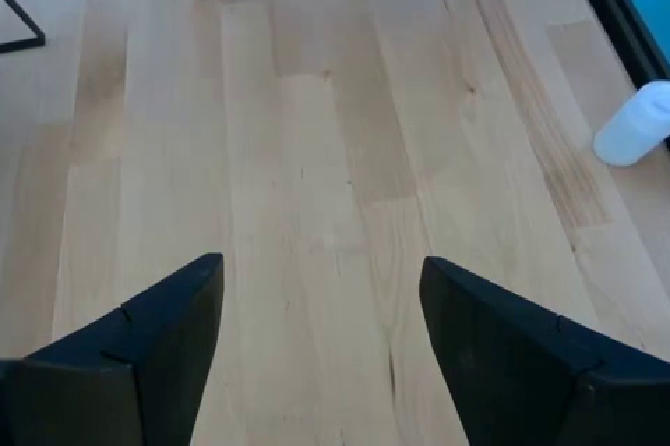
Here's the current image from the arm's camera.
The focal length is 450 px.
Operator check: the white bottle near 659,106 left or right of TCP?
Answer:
right
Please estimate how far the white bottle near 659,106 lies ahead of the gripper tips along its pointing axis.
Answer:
19.0 centimeters
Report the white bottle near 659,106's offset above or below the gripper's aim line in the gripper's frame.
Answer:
1.4 centimeters up
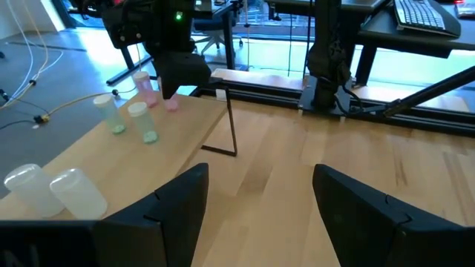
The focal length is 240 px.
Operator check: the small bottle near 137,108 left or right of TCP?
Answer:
left
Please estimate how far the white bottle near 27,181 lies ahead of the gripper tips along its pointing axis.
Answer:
12.2 centimeters
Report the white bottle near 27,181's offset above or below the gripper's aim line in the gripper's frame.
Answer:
7.6 centimeters down
